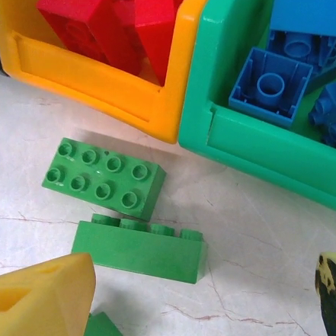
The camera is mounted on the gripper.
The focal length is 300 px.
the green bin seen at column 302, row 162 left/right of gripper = right
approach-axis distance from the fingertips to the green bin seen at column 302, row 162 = 0.053 metres
